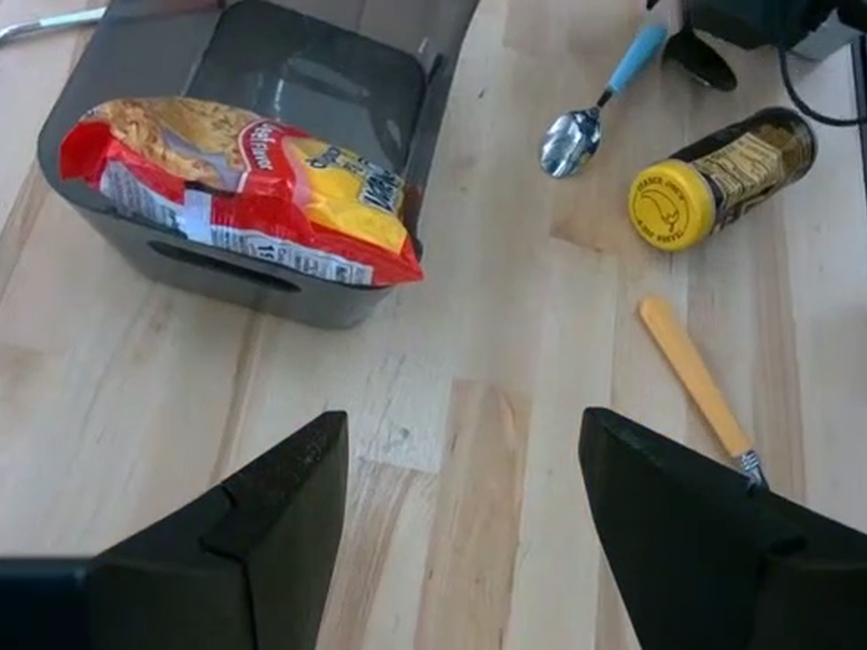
Query: Camera-frame coordinates of the yellow lid (x right, y up, z forward), in meters?
Result: 0.139, 0.071, 0.313
Query: Express the location of the packet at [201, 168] relative to the camera as a 3D vector in meters, with the axes being x right, y up, z forward.
Result: -0.065, 0.050, 0.179
